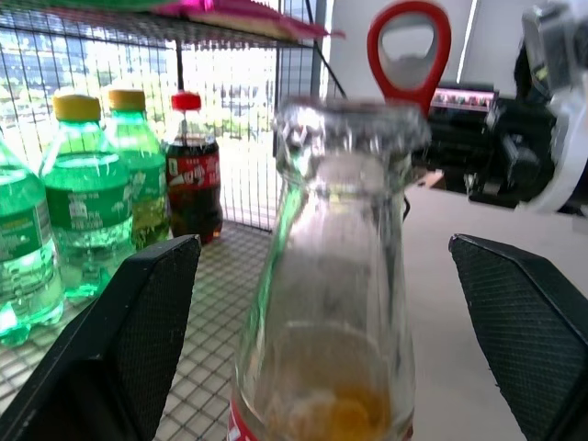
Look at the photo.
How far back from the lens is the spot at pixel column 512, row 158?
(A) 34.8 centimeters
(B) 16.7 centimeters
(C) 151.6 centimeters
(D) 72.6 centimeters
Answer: B
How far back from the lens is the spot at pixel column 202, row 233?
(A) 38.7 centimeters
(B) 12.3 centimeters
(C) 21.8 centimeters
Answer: A
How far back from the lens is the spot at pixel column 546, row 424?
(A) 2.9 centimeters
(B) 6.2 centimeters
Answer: B
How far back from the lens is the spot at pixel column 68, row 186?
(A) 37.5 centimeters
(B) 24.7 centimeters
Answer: B
